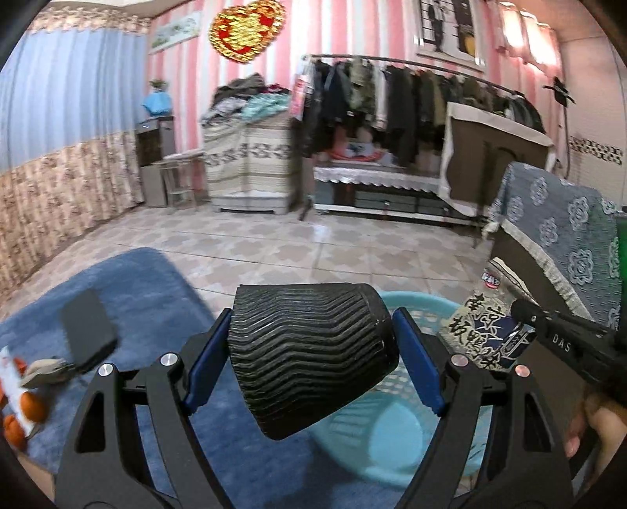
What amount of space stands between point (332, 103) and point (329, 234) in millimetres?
937

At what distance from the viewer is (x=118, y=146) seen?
1838mm

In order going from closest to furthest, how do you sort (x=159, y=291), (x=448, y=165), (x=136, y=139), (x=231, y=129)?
1. (x=159, y=291)
2. (x=448, y=165)
3. (x=231, y=129)
4. (x=136, y=139)

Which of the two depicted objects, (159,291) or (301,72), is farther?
(301,72)

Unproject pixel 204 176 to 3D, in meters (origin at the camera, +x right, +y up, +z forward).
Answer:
(-1.120, 0.746, 2.234)

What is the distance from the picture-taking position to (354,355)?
0.295 ft

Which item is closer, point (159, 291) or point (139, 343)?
point (139, 343)

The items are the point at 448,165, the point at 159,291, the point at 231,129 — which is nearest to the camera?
the point at 159,291

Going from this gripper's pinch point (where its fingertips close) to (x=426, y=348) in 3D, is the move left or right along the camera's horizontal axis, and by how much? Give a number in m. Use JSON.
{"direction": "right", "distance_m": 0.041}

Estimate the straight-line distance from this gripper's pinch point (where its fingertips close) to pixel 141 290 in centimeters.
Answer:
30.2

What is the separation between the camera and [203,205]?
2282 mm

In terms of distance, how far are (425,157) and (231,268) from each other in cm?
185.3

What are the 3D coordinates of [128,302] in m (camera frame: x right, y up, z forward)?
(-0.262, -0.075, 0.263)

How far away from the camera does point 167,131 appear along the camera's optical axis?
6.791 ft

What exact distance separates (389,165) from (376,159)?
5.59 inches

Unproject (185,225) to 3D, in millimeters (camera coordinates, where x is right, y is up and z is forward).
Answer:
(-1081, 203, 1836)

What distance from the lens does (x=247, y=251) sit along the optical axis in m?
1.449

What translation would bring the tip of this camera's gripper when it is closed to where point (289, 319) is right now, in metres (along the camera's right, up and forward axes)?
(-0.010, 0.006, -0.035)

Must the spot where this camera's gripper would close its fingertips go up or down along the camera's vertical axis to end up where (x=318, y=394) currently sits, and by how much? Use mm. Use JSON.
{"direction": "down", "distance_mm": 22}

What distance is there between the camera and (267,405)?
7.9 centimetres

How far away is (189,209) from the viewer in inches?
86.44

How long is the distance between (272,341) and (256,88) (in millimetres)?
2130

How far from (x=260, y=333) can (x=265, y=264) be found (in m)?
1.253

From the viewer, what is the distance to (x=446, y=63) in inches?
58.34

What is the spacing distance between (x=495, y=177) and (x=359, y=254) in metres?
1.211

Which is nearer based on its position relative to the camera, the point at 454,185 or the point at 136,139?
the point at 454,185

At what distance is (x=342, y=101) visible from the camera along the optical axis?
1491 millimetres
